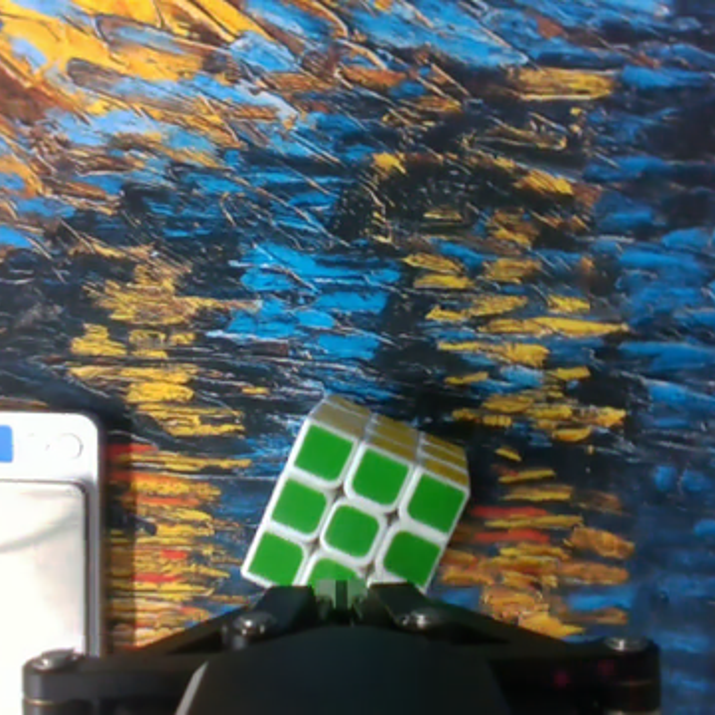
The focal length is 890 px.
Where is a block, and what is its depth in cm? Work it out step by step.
Pixel: (279, 555)
Opposite edges: (249, 549), (299, 572)
Size in the image = √((299 − 249)² + (572 − 549)²) = 55 px
True size ≈ 1.7 cm
Distance from the camera = focal length × true size ÷ size in the image = 890 × 1.7 ÷ 55 = 27.5 cm
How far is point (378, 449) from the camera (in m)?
0.273
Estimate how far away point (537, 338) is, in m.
0.314
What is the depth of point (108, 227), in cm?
32.7
